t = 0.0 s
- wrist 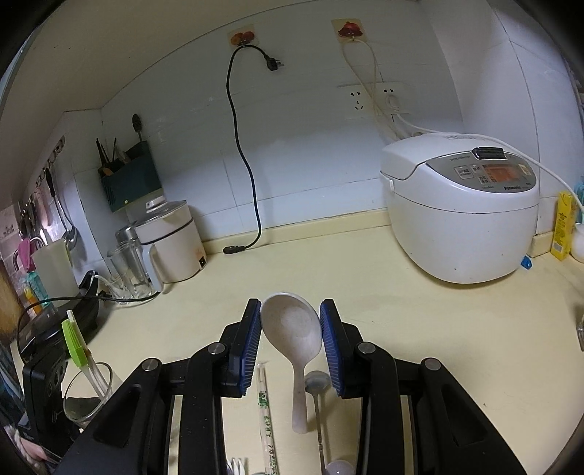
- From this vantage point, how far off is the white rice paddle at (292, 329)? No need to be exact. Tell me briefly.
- Depth: 12 cm.
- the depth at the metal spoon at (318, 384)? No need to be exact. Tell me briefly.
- The metal spoon at (318, 384) sits about 21 cm away.
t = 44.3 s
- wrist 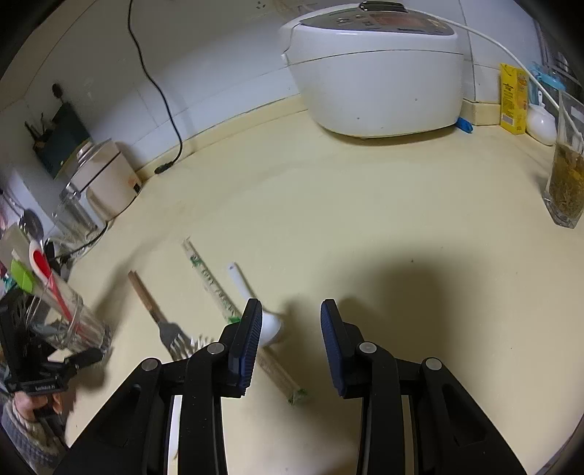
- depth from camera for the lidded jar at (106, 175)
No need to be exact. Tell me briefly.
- 40 cm or so.
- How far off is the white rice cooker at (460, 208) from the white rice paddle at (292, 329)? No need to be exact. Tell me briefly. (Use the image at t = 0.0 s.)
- ~23 cm
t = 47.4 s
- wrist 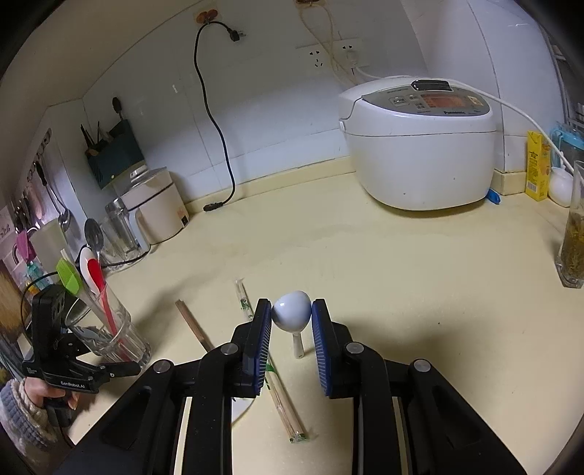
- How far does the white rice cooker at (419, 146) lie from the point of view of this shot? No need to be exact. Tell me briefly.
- About 22 cm.
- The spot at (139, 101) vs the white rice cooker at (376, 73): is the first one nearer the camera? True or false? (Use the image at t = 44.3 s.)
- False.
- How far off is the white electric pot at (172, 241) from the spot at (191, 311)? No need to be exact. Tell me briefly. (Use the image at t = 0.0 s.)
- I get 19 cm.
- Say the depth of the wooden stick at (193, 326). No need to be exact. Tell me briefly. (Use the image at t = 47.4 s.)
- Depth: 26 cm.
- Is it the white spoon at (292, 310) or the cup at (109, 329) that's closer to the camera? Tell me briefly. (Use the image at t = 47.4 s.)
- That's the white spoon.
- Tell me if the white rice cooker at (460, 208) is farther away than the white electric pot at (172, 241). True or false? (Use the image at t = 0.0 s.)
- False.
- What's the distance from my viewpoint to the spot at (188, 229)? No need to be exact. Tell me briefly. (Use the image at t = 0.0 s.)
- Somewhere near 53 cm.
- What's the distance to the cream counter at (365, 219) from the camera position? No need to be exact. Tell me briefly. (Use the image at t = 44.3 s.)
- The cream counter at (365, 219) sits about 19 cm away.
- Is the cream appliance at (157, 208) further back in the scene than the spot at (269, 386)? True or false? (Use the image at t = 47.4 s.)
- True.
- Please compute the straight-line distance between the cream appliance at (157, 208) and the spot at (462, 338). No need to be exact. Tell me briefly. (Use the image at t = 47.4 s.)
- Roughly 66 cm in a straight line.
